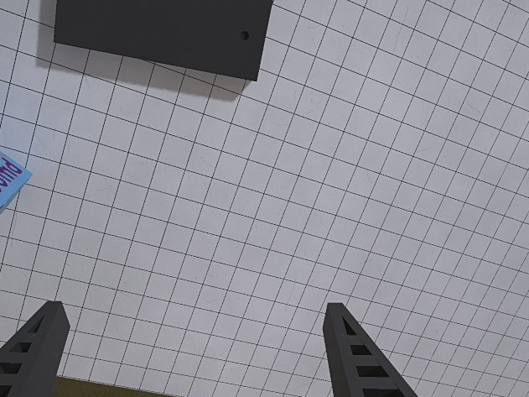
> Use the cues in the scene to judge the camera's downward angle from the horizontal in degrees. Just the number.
68
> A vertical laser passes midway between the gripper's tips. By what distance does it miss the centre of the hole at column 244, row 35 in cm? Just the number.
9.0
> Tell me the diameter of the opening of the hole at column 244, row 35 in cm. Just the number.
0.4
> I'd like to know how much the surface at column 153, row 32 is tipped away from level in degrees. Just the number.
0
